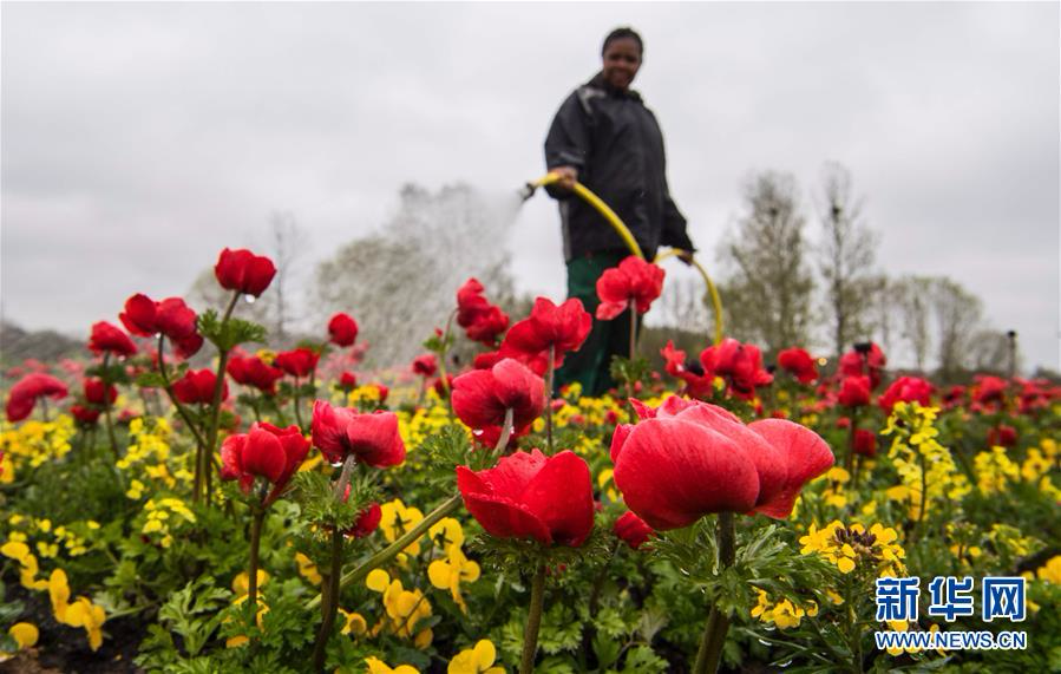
Q1. Estimate the distance between the camera and the green trousers.
A1. 3.24 meters

Q2. Estimate the distance between the camera and the person watering flowers.
A2. 3.29 meters

Q3. How far does the camera sit from the yellow garden hose?
A3. 2.69 meters

Q4. Quick one: pixel (87, 510) nearer the lens than pixel (333, 431)?
A4. no

Q5. How far is pixel (567, 471) from where the picture was taken?
A5. 0.85 meters

Q6. What is the distance between the person watering flowers at (623, 183) and the yellow garden hose at (633, 241), measured point to point?
A6. 0.69 meters

